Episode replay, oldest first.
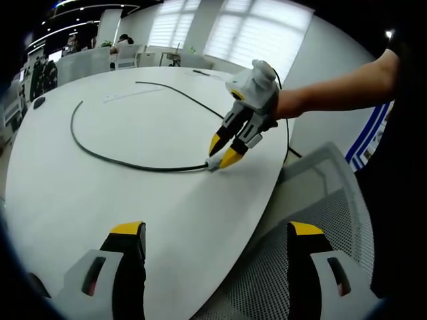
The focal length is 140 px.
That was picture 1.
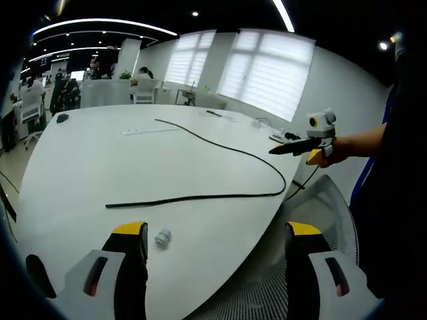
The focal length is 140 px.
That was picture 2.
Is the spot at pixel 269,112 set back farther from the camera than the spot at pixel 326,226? yes
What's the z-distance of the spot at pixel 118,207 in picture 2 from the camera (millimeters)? 223
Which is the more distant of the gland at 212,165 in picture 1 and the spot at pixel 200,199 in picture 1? gland at 212,165 in picture 1
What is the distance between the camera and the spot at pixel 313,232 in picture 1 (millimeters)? 74
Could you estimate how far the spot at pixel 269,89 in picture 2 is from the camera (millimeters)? 2275
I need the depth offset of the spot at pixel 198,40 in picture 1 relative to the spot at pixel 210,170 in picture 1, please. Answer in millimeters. 2005
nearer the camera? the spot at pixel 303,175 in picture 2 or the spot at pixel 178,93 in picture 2 spot at pixel 303,175 in picture 2
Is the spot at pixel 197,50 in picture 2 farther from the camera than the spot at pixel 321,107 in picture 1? yes
